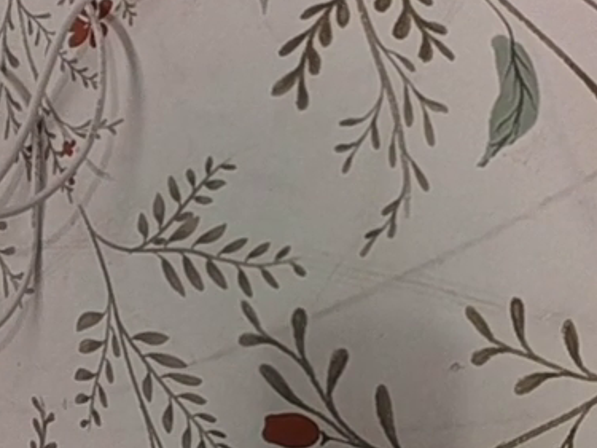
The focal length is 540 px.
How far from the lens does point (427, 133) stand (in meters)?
0.101

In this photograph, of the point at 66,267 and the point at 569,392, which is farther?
the point at 66,267

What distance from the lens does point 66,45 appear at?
0.119 metres

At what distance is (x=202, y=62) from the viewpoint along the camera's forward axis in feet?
0.364

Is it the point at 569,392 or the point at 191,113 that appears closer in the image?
the point at 569,392

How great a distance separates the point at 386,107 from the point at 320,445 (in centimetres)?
6.6

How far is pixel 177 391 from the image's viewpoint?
0.337ft

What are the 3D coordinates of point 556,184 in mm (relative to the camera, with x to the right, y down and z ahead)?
(49, -8, 95)

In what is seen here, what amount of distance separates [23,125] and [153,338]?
0.057 meters

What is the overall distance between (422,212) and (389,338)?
0.024m

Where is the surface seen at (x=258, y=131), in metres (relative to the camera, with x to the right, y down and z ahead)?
(-0.008, -0.018, 0.107)

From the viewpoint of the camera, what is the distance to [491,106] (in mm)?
99

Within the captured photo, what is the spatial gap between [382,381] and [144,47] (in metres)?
0.087

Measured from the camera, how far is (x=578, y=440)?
0.287ft

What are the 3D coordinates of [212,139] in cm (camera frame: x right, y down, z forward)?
(-1.7, -1.7, 10.8)

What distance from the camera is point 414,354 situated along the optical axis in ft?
0.314

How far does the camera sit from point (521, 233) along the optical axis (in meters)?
0.095

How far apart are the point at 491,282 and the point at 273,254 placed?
0.041m

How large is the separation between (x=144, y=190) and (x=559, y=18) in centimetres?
9.3

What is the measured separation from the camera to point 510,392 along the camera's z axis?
9.1cm
